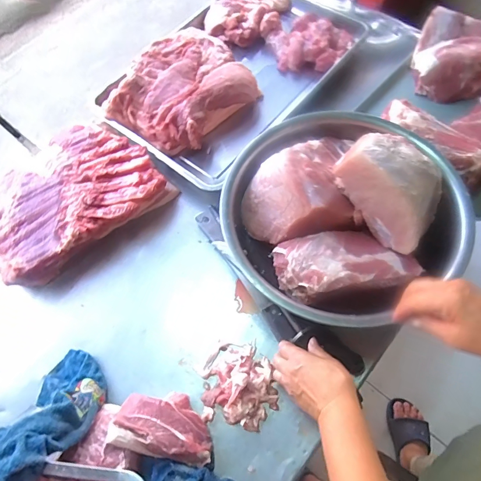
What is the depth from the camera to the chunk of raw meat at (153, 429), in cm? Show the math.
Edge pixels: (109, 426), (212, 449)
Real size across the view ~ 15.5 cm
Apparent size = sqrt((212 - 109)**2 + (449 - 426)**2) = 106 px
Focal length ~ 360 px
Depth = focal length * real size / apparent size = 360 * 15.5 / 106 = 52.6 cm
